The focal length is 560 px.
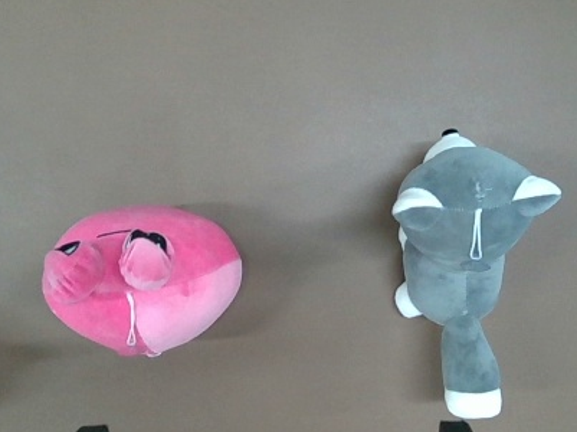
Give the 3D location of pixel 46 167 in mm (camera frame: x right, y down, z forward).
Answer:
(-271, -54, 638)

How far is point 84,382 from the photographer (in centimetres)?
64.8

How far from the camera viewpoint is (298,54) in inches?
24.16

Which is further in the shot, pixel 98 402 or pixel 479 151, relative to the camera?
pixel 98 402

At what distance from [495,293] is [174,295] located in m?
0.309

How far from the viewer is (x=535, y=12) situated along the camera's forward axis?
1.949 feet

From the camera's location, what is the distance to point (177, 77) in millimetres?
624

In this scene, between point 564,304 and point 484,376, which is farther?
point 564,304

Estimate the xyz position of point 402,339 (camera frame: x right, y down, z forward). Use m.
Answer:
(0.129, 0.139, 0.621)

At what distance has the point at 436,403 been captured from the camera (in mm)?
623

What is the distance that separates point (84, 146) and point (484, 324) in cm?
49.1

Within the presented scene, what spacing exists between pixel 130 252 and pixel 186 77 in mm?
256

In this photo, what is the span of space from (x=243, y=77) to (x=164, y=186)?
0.150m

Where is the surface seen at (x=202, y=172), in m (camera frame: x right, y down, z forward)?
(-0.095, -0.049, 0.627)

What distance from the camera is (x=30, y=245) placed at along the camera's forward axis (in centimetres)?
64.4

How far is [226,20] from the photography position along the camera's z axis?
0.617 metres

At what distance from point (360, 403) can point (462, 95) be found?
364 mm

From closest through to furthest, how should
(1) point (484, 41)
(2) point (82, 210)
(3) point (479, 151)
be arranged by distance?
(3) point (479, 151) < (1) point (484, 41) < (2) point (82, 210)

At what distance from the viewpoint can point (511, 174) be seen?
0.458m

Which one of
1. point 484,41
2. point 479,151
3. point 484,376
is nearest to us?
point 479,151

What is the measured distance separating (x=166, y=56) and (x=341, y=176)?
234 millimetres

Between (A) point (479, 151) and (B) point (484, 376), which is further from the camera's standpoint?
(B) point (484, 376)

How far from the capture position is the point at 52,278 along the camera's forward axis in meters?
0.440
